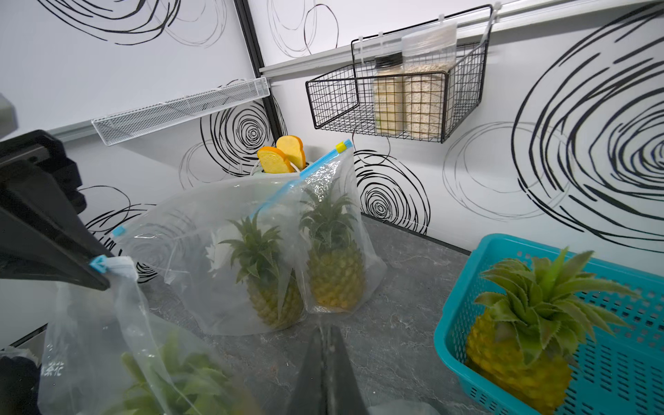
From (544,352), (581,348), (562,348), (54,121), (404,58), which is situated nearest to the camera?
(562,348)

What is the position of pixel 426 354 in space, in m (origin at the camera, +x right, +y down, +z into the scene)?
(0.166, 0.226, 0.379)

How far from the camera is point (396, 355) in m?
0.39

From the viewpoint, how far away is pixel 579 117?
0.34 meters

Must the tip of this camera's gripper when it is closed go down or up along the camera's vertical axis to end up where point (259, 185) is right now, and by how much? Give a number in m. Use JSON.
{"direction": "up", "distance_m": 0.078}

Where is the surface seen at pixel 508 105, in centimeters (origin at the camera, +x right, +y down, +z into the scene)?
(31.1, -15.9, 39.2)

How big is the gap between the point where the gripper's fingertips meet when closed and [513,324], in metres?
0.25

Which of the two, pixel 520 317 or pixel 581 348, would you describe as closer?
pixel 520 317

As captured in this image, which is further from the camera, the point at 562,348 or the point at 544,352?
the point at 544,352

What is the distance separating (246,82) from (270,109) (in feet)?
0.43

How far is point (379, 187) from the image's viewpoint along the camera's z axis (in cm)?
68.4

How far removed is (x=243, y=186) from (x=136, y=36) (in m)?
0.58

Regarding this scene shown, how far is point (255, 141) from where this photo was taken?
865 millimetres

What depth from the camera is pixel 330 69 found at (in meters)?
0.59

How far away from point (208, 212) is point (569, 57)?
54.2 cm

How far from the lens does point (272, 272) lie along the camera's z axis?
389 mm

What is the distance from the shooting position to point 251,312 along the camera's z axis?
0.42 m

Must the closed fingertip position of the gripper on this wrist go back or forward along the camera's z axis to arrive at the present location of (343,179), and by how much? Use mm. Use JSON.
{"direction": "forward", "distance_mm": 250}

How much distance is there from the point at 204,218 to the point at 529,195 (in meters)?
0.56

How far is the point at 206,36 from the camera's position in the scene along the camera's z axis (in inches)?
26.86

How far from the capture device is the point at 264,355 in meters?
0.42

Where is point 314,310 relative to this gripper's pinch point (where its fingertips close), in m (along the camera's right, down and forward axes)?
(-0.021, 0.132, 0.341)

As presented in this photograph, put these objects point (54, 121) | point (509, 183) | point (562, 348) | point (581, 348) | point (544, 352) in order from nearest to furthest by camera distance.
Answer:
point (562, 348), point (544, 352), point (581, 348), point (509, 183), point (54, 121)

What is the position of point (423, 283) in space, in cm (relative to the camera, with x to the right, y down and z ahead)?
(20.7, 15.1, 48.9)

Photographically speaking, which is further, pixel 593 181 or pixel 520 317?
pixel 593 181

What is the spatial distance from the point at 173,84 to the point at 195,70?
0.248 ft

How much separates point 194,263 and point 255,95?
0.58 meters
